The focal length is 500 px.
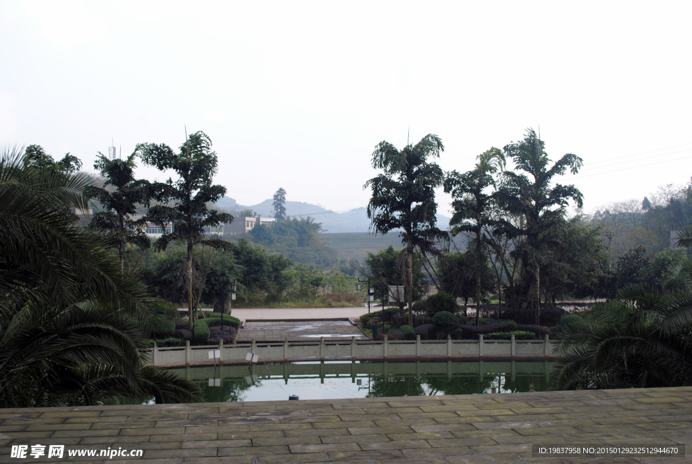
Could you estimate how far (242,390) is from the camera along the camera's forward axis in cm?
1503

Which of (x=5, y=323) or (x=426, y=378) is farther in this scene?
(x=426, y=378)

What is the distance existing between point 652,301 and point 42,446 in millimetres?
8101

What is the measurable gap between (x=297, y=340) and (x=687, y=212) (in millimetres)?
47930

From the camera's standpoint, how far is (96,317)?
6.07 metres

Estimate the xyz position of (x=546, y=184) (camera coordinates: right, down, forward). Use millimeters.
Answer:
(9889, -2368, 24828)

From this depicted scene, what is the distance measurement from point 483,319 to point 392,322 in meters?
4.75

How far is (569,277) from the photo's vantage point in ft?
96.2

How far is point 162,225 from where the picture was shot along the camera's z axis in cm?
2078

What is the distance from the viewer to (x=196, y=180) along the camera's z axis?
21.5 m

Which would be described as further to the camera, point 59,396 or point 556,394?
point 59,396

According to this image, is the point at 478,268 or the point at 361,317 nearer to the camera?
the point at 478,268

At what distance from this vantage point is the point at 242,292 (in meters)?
35.8

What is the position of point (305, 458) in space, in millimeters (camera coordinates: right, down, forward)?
(-258, 1427, 3170)

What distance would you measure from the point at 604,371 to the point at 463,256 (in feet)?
64.4

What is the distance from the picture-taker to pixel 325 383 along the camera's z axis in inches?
639

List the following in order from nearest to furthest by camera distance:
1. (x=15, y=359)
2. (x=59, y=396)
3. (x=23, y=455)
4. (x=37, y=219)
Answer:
(x=23, y=455), (x=37, y=219), (x=15, y=359), (x=59, y=396)

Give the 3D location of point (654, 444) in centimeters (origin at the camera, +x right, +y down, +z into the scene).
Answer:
(211, 146, 345)

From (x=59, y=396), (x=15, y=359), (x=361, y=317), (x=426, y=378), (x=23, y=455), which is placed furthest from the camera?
(x=361, y=317)

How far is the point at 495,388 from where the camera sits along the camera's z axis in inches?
623

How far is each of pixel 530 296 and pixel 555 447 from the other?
24423 millimetres

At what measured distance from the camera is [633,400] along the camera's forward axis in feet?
15.0

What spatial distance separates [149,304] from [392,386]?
38.3ft
